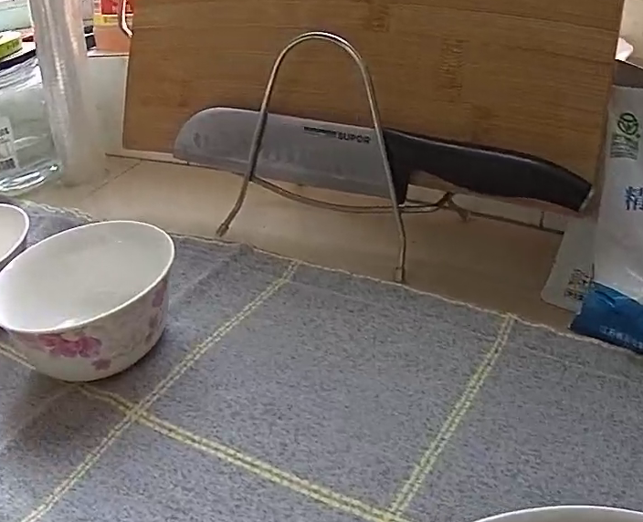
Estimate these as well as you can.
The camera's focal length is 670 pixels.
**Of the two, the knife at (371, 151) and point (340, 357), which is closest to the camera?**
point (340, 357)

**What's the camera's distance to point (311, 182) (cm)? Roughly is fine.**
46 cm

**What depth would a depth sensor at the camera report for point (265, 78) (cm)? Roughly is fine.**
46 cm

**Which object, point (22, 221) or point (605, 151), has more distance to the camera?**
point (22, 221)

